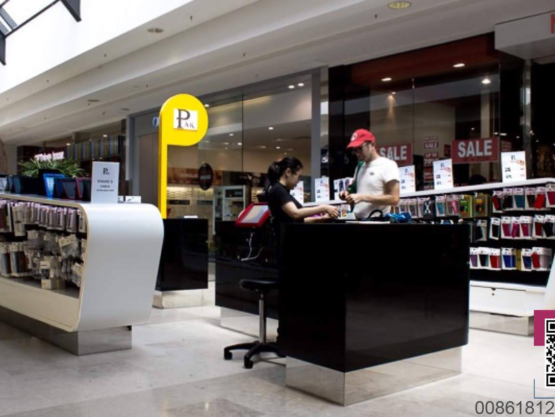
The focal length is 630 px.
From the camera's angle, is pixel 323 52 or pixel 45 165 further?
pixel 323 52

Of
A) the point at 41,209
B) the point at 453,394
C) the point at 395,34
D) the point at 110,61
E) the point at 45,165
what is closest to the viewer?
the point at 453,394

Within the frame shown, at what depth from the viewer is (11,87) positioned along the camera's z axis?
1399 cm

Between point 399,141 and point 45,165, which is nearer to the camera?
point 45,165

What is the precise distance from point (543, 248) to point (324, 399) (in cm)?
299

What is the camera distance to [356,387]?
145 inches

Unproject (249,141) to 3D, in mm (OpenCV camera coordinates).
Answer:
(-528, -1266, 11770)

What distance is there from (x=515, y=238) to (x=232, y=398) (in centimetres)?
344

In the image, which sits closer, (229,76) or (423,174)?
(423,174)

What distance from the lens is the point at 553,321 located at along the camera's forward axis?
16.0ft

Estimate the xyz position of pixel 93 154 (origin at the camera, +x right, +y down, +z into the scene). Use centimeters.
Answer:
(-510, -148, 1710)

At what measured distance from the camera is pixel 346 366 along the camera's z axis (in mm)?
3584

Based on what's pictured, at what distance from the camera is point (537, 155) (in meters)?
9.18

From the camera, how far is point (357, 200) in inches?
199

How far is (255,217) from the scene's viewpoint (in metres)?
5.53

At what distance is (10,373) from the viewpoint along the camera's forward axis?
13.6ft

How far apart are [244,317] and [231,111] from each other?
715 cm

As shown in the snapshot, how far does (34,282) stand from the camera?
5421 mm

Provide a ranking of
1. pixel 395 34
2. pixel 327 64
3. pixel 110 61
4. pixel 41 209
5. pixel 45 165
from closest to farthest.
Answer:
pixel 41 209
pixel 45 165
pixel 395 34
pixel 327 64
pixel 110 61

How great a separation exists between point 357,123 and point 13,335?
19.8 ft

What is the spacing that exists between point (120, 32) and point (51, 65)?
300 cm

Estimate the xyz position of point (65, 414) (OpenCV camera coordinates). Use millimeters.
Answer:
(-1138, 1105, 3306)

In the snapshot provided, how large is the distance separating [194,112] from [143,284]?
446cm
